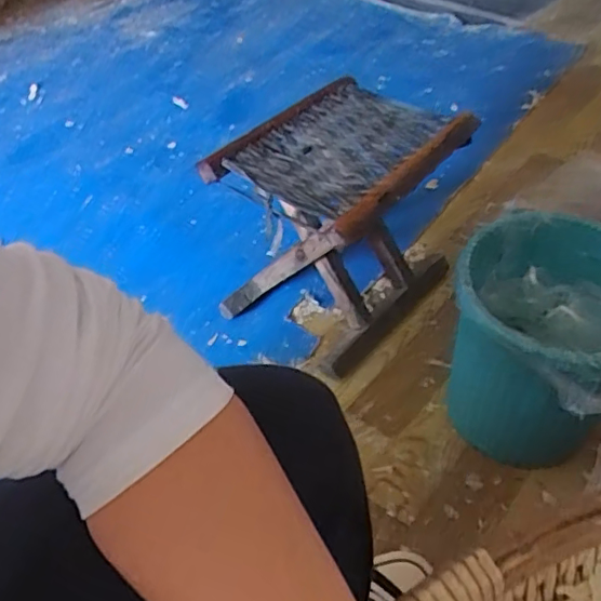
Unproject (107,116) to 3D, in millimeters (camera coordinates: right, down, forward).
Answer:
(-503, -480, 1575)

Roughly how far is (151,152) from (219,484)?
1386 millimetres

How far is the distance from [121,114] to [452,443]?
1.21 m

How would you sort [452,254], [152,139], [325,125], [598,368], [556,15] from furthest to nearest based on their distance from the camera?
[556,15]
[152,139]
[452,254]
[325,125]
[598,368]

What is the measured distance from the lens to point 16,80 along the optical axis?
6.042 ft

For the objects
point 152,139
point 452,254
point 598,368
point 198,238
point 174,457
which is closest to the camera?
point 174,457

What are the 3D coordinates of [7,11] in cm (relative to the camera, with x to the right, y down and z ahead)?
(-110.1, -108.4, 226.8)

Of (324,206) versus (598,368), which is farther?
(324,206)

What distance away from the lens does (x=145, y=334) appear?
268mm

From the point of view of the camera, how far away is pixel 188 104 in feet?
5.57

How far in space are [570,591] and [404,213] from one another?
3.403ft

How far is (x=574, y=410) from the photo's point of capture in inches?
25.96

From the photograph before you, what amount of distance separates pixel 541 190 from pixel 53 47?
1611 mm

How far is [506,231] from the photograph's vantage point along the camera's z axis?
82.9 centimetres

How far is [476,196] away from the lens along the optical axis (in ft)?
4.25

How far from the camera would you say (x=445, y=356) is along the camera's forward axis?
99.7 cm

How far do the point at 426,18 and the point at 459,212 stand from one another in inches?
41.23

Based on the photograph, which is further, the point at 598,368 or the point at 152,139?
the point at 152,139

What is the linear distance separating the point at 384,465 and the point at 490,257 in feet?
1.10

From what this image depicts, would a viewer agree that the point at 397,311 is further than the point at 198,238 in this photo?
No

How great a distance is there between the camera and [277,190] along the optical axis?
0.85 m

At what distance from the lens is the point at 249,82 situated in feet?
5.96

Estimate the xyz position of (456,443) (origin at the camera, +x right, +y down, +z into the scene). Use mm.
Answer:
(233, 214, 903)
